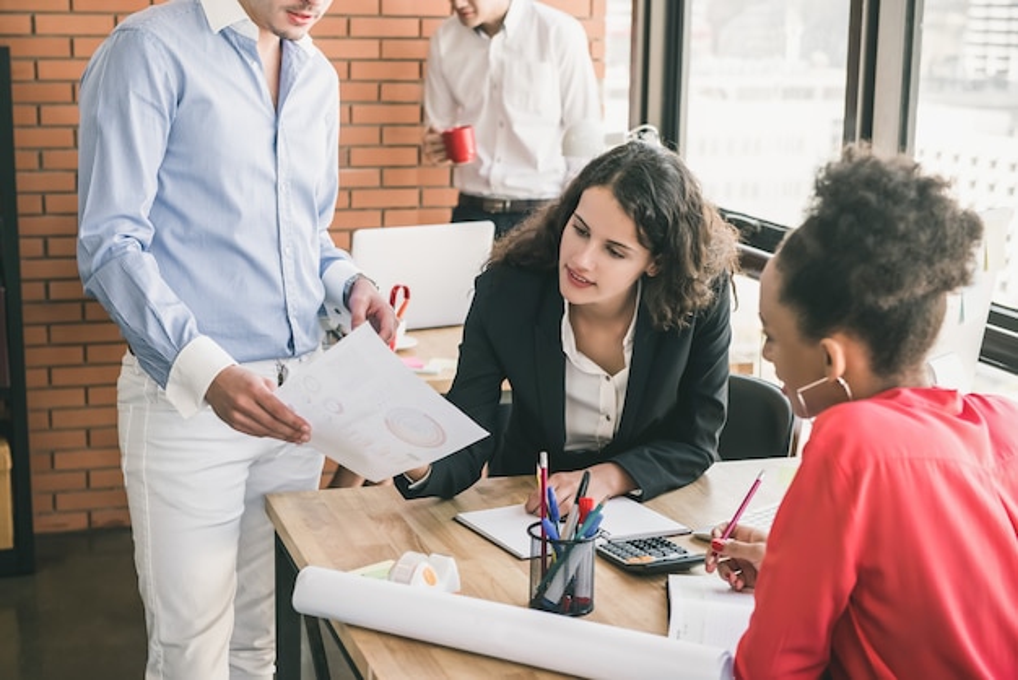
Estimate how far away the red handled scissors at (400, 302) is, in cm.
327.4
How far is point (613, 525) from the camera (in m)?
1.97
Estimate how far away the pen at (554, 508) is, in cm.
170.6
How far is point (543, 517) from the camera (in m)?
1.67
